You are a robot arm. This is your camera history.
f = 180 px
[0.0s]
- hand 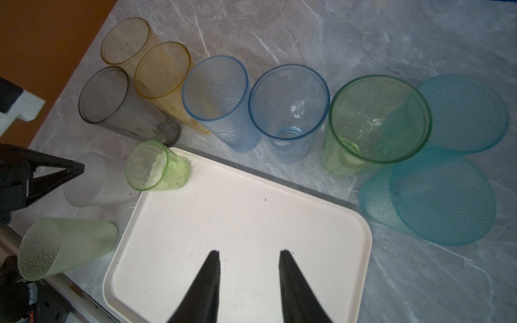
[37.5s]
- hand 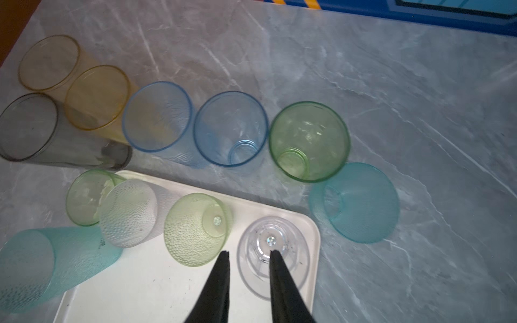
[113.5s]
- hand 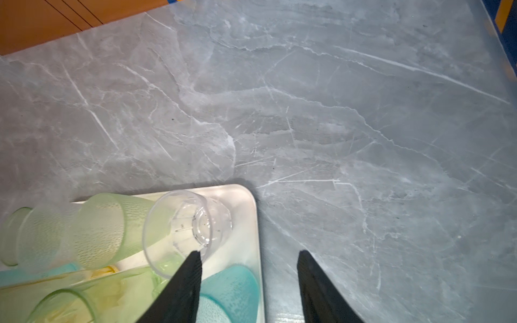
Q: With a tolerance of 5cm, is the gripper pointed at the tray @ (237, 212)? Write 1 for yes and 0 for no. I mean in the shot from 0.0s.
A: 0
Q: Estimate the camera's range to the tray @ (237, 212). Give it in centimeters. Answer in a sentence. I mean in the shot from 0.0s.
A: I'd estimate 31cm.
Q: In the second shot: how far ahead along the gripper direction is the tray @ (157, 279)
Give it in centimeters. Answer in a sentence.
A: The tray @ (157, 279) is 12cm ahead.
